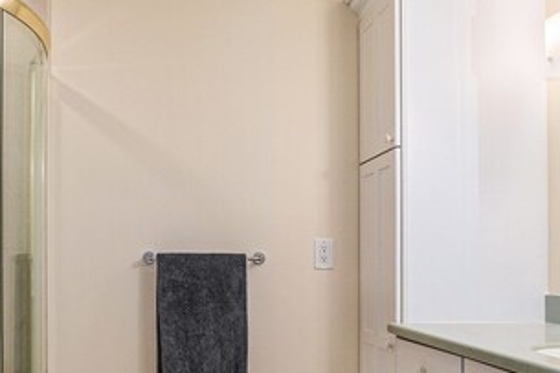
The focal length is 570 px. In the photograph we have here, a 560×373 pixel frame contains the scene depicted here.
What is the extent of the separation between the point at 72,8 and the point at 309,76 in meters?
0.97

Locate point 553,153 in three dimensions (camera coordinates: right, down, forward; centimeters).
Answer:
(87, -9, 213)

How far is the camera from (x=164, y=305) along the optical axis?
207 cm

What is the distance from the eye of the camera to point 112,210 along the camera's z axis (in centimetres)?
216

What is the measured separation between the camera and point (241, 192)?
7.48 feet

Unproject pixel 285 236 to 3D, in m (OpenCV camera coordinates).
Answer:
(0.01, 0.20, 2.29)

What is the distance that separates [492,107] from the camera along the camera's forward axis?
2.12m

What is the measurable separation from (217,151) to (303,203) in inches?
15.7

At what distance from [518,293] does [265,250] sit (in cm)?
87

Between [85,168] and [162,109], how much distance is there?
384 millimetres

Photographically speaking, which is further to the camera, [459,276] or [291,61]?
[291,61]

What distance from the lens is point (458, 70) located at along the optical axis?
2103 millimetres

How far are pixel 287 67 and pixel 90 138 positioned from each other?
830 millimetres

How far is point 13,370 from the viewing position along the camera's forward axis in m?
1.66

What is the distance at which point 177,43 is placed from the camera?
231cm

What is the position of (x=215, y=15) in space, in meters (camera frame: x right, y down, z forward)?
(-0.27, -0.67, 2.36)

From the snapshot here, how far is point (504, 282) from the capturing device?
204cm

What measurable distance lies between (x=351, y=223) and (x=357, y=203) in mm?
83

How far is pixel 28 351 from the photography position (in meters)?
1.77
